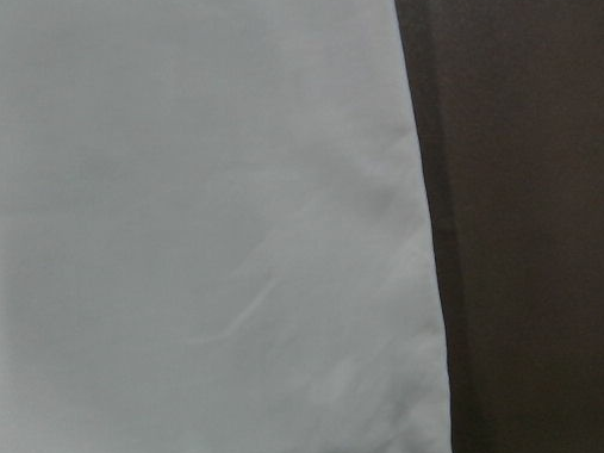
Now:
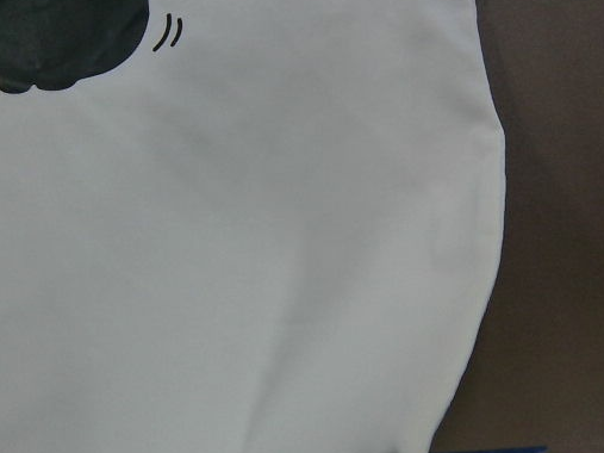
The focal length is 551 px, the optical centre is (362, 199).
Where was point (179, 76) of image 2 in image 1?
out of view
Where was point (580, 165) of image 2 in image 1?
out of view
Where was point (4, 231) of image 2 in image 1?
out of view
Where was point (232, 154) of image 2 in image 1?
out of view
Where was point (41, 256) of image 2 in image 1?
out of view
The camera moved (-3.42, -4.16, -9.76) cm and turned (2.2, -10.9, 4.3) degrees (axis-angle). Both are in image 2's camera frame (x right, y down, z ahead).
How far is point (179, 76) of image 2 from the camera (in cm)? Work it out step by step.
Same point in image 1: out of view, so can't triangulate
Depth by eye ~ 28.4 cm
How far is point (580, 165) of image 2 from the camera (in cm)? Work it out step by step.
Same point in image 1: out of view, so can't triangulate
Depth by eye ~ 25.0 cm
